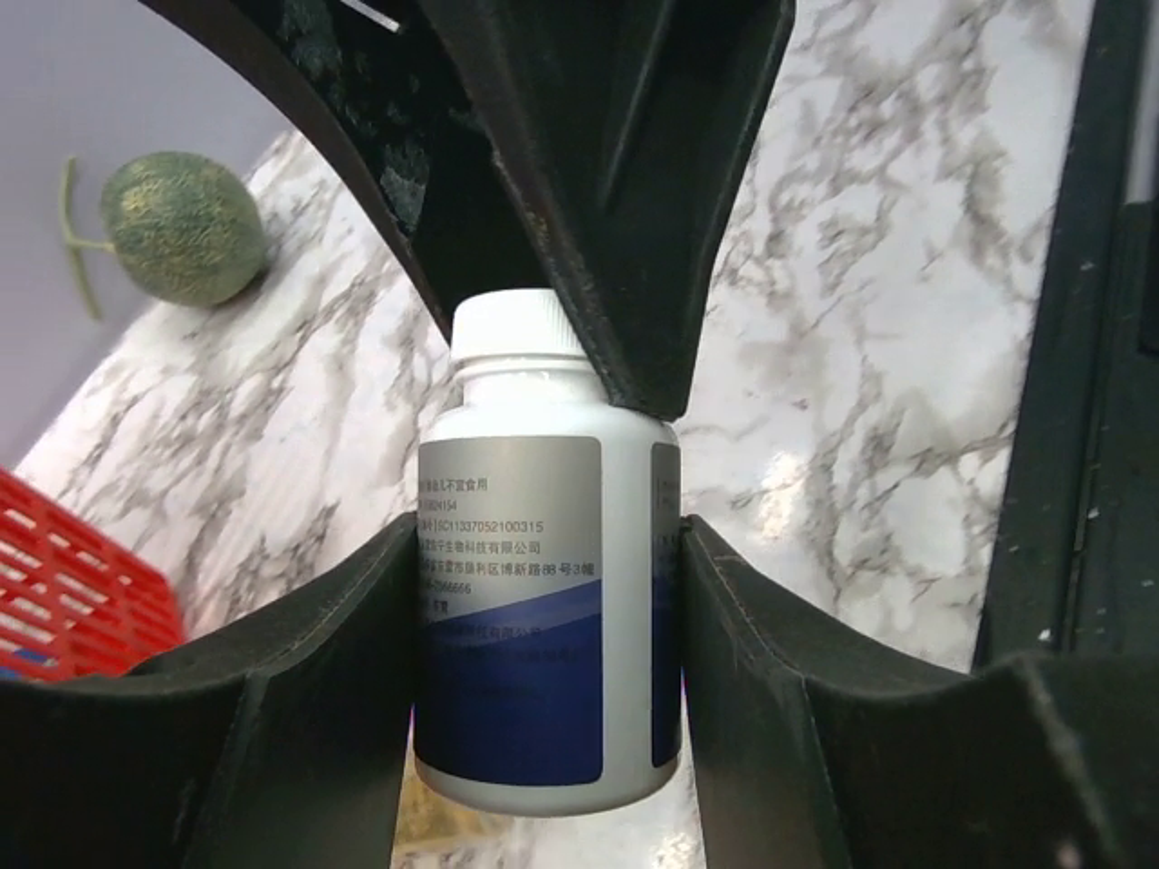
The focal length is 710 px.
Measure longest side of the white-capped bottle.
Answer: 3.4 in.
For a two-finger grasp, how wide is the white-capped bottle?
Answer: 1.7 in.
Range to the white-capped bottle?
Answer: 4.5 in.
